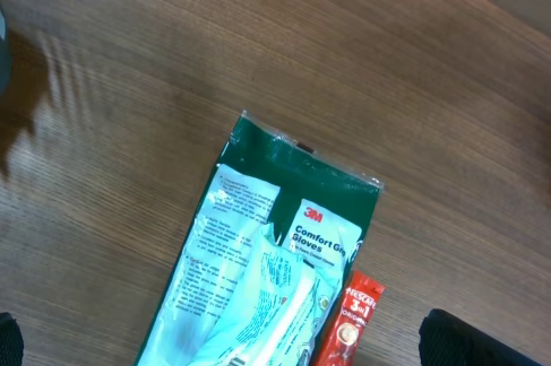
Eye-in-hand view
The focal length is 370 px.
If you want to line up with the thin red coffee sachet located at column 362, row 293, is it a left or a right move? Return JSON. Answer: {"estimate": "right"}
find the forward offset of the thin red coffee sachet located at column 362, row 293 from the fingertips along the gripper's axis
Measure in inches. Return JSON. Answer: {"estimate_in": 6.7}
